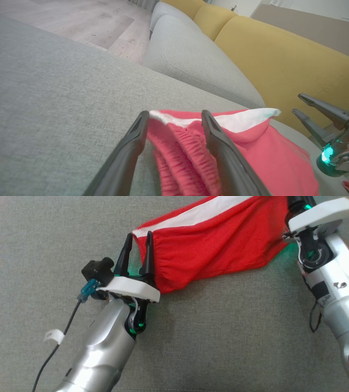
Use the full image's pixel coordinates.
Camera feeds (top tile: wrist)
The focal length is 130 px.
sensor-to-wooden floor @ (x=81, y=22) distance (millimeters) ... 1078
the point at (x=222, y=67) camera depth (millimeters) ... 585
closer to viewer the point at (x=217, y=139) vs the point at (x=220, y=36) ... point at (x=217, y=139)
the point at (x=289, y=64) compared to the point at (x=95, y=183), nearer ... point at (x=95, y=183)
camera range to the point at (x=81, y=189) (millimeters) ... 82
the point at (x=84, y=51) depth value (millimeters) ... 203
